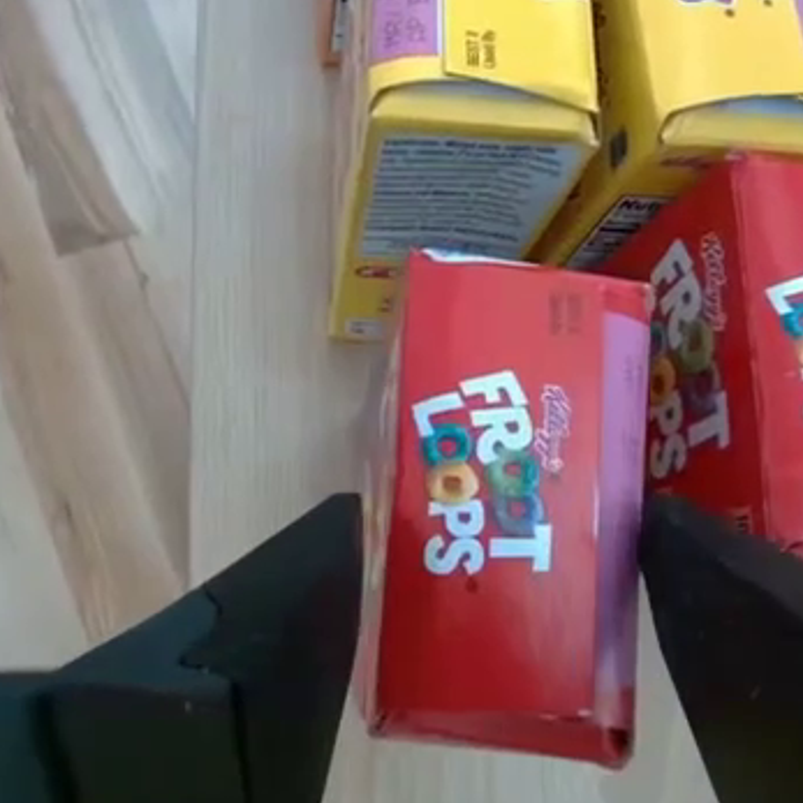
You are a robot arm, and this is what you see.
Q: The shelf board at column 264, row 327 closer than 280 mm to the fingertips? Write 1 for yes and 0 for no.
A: 1
